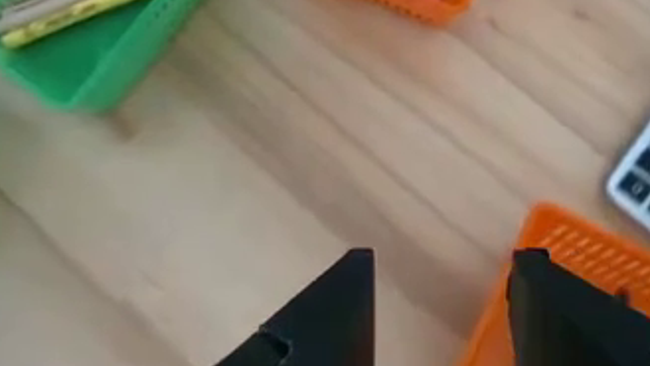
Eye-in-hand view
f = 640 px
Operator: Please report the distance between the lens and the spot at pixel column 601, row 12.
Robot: I'd say 0.401 m.
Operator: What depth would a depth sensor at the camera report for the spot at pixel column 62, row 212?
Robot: It's roughly 0.401 m from the lens.
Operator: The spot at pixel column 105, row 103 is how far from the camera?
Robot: Looks like 0.394 m.
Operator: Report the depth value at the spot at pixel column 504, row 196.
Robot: It's 0.383 m away.
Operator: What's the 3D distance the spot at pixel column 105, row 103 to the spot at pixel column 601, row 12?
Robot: The distance is about 0.317 m.
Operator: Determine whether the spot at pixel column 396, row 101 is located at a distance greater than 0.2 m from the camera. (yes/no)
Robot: yes
